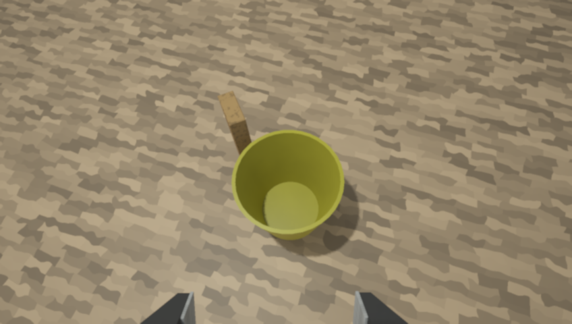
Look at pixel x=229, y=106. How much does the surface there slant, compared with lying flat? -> 0°
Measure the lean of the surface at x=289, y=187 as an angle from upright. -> 90°
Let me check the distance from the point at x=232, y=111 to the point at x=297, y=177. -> 105 mm
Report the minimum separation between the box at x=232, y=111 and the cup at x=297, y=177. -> 11 mm
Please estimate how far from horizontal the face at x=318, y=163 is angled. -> 80°
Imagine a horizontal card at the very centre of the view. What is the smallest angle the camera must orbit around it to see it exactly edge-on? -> 64°
